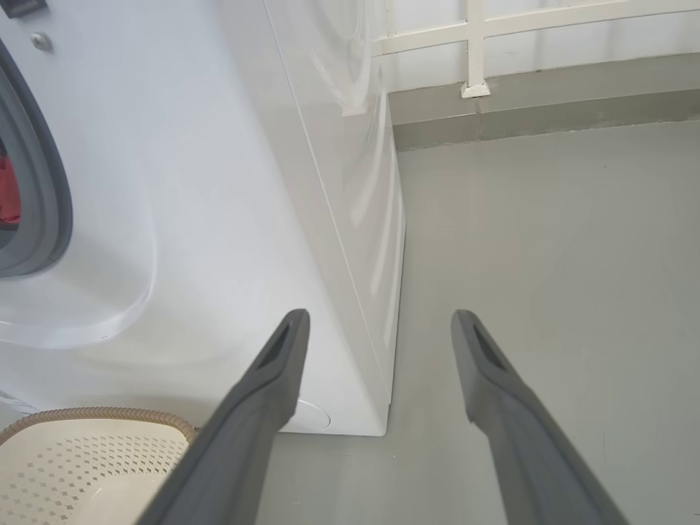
[request] Has the point at (208, 164) got more than 100 millimeters of space between it and the camera?
[reply] Yes.
[request] Tell me the distance from the camera to the point at (402, 68).
[reply] Around 864 millimeters.
[request] I'd like to know which is nearer the camera: the point at (685, 279) or the point at (273, 129).
[reply] The point at (273, 129).
[request] Please determine whether the point at (459, 445) is closer to the camera than the point at (536, 103).
[reply] Yes.
